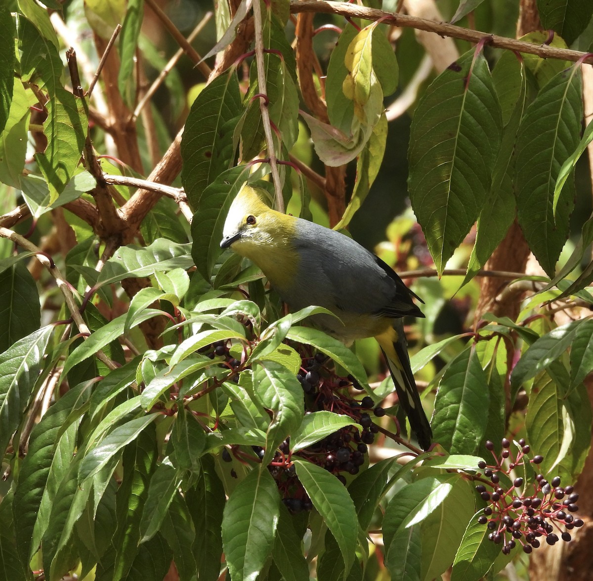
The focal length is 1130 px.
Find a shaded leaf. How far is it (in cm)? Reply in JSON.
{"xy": [454, 152], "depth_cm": 70.4}
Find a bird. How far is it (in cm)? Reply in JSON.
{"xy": [331, 285], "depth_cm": 82.6}
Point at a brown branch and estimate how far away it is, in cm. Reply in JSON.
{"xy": [94, 166], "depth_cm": 79.9}
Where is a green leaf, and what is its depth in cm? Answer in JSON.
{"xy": [504, 164], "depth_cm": 72.8}
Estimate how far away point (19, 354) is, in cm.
70.2
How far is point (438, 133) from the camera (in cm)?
70.7
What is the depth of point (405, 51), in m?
1.214
